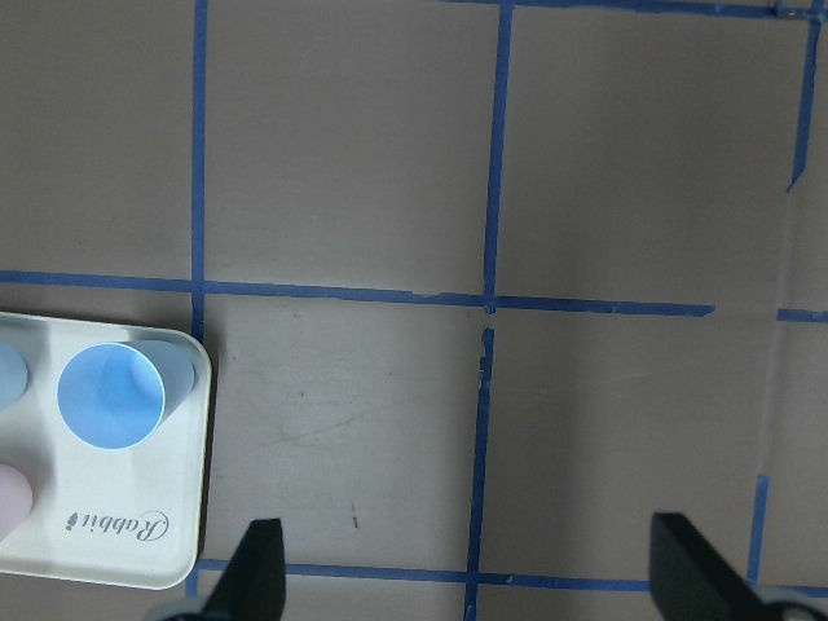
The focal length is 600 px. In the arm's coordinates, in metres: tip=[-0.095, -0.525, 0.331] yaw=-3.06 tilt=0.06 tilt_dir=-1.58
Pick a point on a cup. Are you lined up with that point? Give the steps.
Cup: pixel (119, 388)
Where the gripper would land: (433, 360)
Error right in the picture ~ -0.251 m
Error up in the picture ~ -0.014 m
Picture right, in the arm's axes = (cos(yaw), sin(yaw)) = (cos(-3.06), sin(-3.06)) = (-0.997, -0.082)
Picture up, in the arm's axes = (-sin(yaw), cos(yaw)) = (0.082, -0.997)
Move = error right * picture right + error up * picture up = -0.251 * (-0.997, -0.082) + (-0.014) * (0.082, -0.997) = (0.249, 0.035) m
Goal = tip + move = (-0.095, -0.525) + (0.249, 0.035) = (0.154, -0.490) m
Distance to move = sqrt(0.249**2 + 0.035**2) = 0.251 m
Lined up (within 0.02 m)? 0.251 >= 0.02, so no
